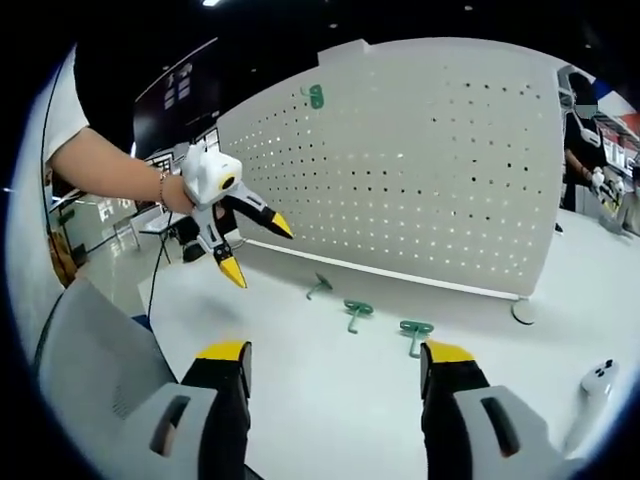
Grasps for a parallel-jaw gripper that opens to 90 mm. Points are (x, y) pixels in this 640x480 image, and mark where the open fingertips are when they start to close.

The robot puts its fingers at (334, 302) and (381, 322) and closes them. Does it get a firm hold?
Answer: Yes

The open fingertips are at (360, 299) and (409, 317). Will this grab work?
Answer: No

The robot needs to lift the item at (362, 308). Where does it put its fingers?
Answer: [[336, 303], [378, 320]]

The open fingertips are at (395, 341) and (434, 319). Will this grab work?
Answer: Yes

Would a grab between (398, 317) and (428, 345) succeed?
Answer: Yes

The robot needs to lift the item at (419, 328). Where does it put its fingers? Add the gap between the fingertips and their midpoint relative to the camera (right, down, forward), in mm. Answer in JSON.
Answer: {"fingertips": [[392, 326], [440, 334]], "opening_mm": 66, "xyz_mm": [108, 109, 240]}

